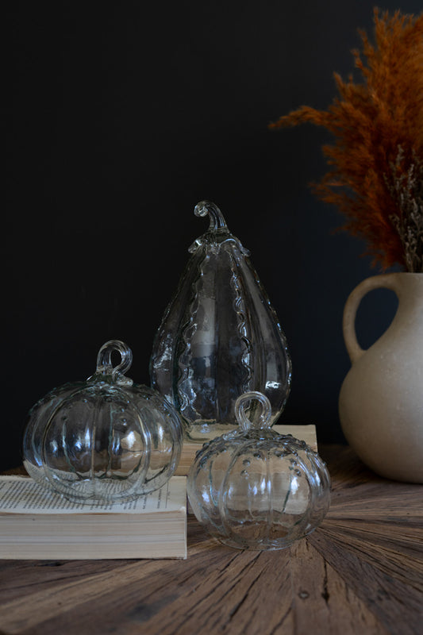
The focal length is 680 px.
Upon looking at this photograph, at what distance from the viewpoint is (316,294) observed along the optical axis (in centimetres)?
114

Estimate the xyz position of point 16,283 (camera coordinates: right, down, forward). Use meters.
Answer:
(-0.35, -0.06, 1.22)

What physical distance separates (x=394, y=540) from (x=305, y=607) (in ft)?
0.60

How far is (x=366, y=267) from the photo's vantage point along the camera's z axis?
1122 millimetres

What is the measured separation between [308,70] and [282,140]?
4.8 inches

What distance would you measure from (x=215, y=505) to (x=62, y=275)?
0.70m

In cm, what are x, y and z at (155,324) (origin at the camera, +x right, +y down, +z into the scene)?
(-10, 1, 118)

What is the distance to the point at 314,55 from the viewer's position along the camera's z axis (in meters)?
1.11

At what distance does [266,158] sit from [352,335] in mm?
348

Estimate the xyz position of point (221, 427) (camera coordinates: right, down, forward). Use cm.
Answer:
(1, 14, 83)

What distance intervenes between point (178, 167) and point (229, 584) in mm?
778

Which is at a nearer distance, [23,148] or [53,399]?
[53,399]

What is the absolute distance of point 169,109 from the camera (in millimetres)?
1159

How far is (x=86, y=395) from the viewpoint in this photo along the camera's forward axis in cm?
66

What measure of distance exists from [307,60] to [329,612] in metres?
0.89

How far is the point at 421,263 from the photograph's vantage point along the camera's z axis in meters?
0.91

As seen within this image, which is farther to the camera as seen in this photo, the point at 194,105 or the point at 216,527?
the point at 194,105

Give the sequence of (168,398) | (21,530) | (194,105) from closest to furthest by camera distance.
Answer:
1. (21,530)
2. (168,398)
3. (194,105)

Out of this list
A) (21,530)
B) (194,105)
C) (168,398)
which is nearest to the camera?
(21,530)

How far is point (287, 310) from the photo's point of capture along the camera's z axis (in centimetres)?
115

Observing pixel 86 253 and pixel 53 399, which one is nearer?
pixel 53 399

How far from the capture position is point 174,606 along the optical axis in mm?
515

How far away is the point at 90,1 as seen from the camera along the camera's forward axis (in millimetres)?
1167
